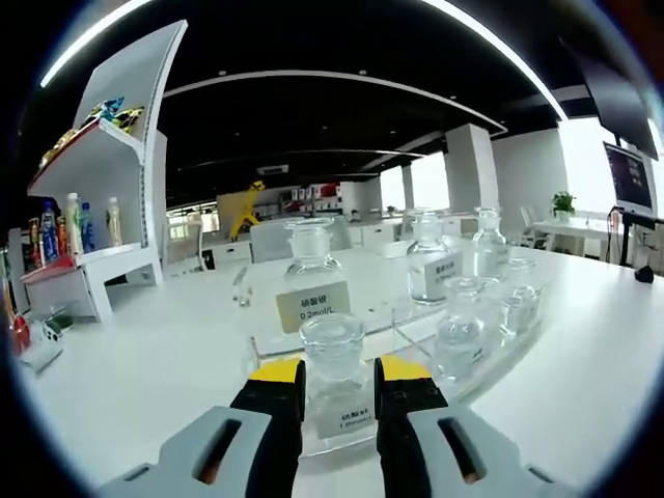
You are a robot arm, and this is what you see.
Input: What depth would a depth sensor at the camera report for the point at (397,82)?
Output: That's 232 centimeters.
Input: What depth would a depth sensor at the camera report for the point at (168,181)?
Output: That's 410 centimeters.
Input: What depth would a depth sensor at the camera report for the point at (264,246)?
Output: That's 92 centimeters.
Input: What depth would a depth sensor at the camera report for the point at (331,128)?
Output: That's 379 centimeters.
Input: What depth would a depth sensor at the camera report for the point at (216,305)?
Output: That's 41 centimeters.
Input: What depth would a depth sensor at the camera report for the point at (246,210)?
Output: That's 218 centimeters.
